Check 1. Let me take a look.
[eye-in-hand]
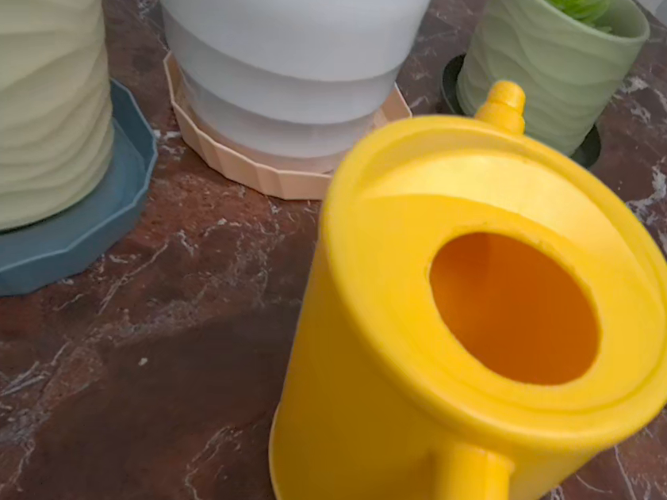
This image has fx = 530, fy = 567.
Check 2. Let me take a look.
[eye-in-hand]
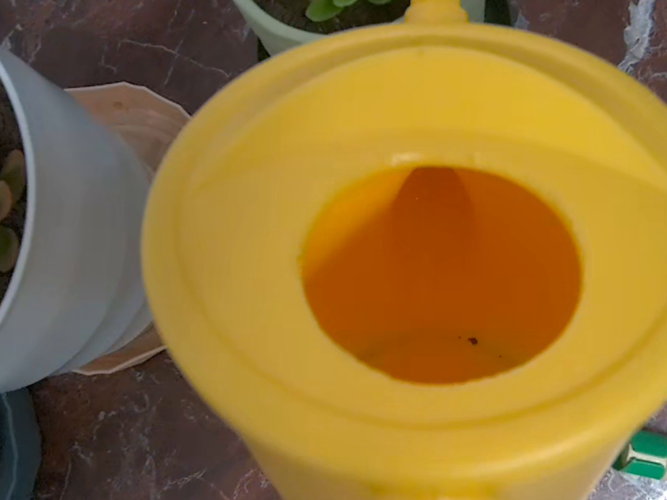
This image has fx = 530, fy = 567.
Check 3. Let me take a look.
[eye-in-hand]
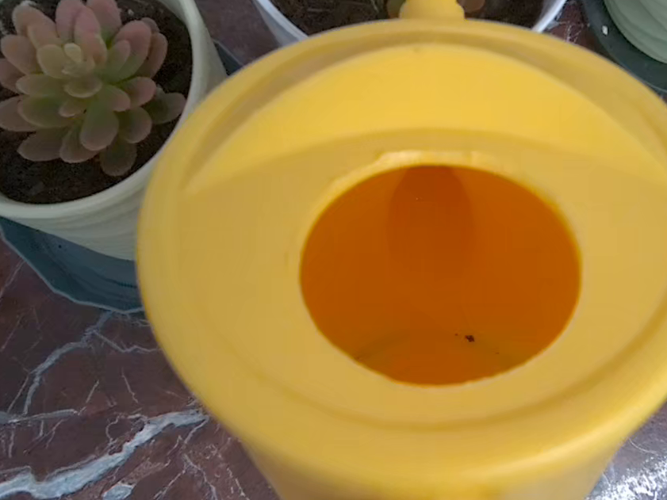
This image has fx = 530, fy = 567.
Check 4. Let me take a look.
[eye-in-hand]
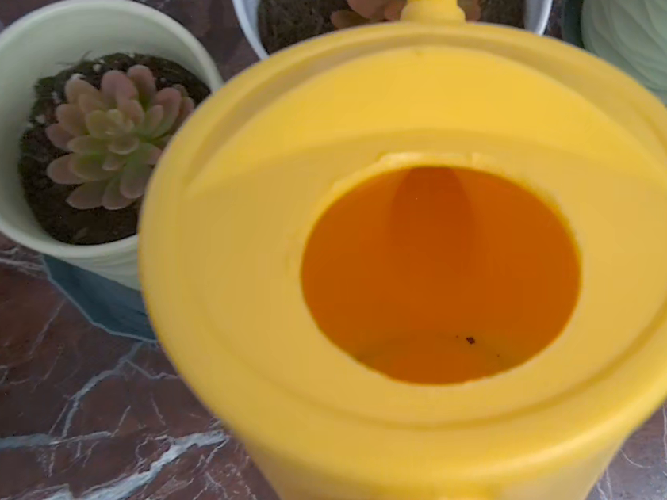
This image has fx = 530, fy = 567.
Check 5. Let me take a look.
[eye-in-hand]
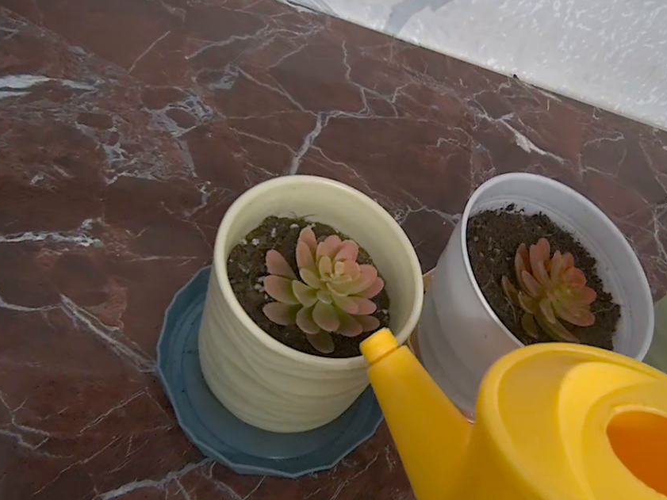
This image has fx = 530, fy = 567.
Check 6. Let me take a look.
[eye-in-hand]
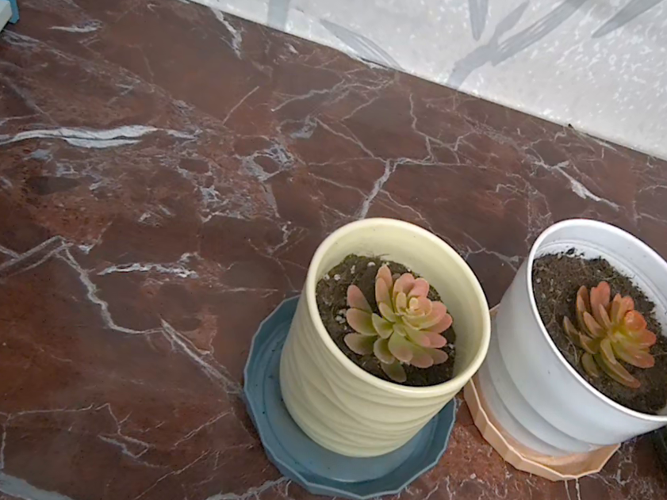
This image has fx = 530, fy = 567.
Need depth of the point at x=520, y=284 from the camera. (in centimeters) 29.6 centimeters
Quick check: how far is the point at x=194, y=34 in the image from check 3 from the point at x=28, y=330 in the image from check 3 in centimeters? 17.1 centimeters
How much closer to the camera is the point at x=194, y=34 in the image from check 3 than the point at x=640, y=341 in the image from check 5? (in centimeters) 7.2 centimeters
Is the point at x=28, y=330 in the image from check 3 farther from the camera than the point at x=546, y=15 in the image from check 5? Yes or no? No
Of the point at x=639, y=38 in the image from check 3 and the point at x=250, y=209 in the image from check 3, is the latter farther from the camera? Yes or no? No
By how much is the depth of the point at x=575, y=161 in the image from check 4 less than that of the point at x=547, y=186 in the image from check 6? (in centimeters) 46.0 centimeters
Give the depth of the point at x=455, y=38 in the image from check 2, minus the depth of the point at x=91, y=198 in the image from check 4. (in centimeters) -15.8 centimeters
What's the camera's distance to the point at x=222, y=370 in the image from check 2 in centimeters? 7.0 centimeters
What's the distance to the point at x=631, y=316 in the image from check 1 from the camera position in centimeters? 11.7 centimeters
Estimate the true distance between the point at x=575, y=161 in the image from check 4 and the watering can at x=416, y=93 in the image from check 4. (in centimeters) 2.9 centimeters
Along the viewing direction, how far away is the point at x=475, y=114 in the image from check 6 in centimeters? 58.0 centimeters
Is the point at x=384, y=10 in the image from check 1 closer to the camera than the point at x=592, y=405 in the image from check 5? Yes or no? No
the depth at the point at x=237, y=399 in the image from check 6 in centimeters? 33.1 centimeters
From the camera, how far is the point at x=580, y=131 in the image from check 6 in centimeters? 62.0 centimeters
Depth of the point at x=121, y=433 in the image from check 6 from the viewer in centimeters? 30.6 centimeters
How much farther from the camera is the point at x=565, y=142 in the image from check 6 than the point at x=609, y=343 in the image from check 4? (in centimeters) 53.7 centimeters
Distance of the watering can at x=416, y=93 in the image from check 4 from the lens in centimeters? 9.3 centimeters
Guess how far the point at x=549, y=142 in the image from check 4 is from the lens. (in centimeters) 8.6 centimeters
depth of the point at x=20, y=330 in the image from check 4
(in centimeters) 32.6 centimeters
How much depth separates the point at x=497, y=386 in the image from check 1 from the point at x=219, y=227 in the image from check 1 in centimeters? 17.1 centimeters
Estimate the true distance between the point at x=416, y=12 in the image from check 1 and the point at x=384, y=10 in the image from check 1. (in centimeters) 2.2 centimeters
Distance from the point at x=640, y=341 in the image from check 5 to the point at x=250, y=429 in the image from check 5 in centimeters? 22.6 centimeters
